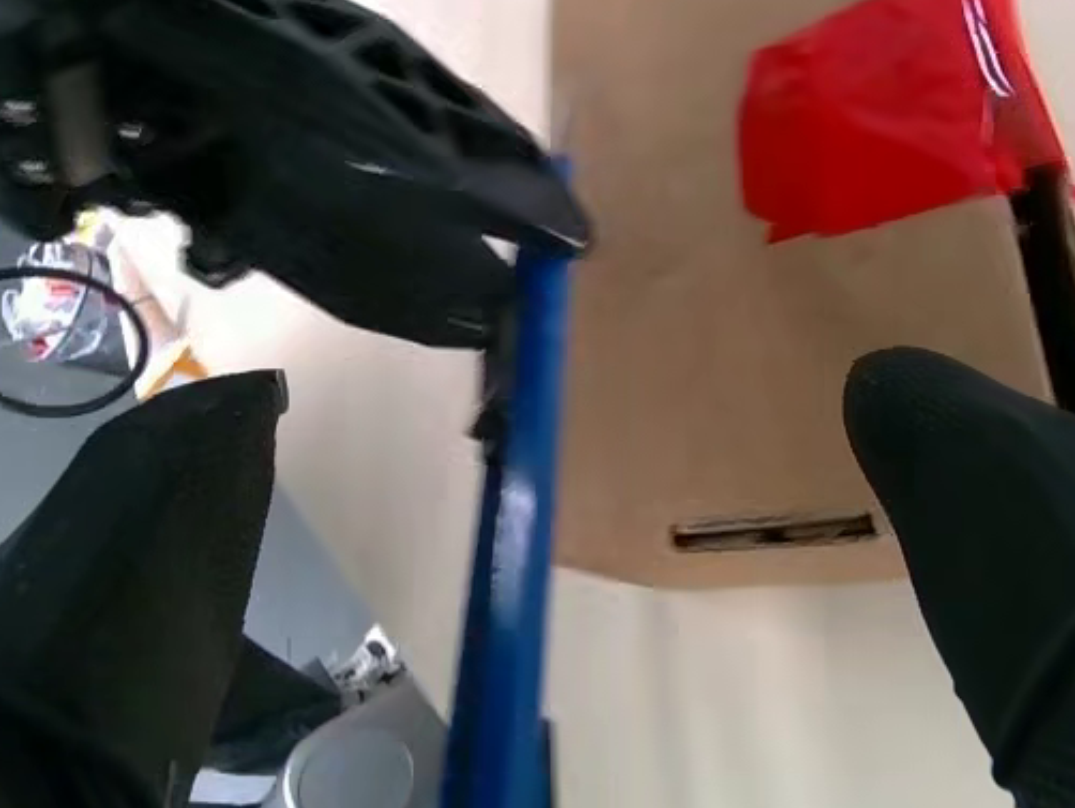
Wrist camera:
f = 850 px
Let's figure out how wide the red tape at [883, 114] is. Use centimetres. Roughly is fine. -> 5
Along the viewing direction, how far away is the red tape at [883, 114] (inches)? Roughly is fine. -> 6
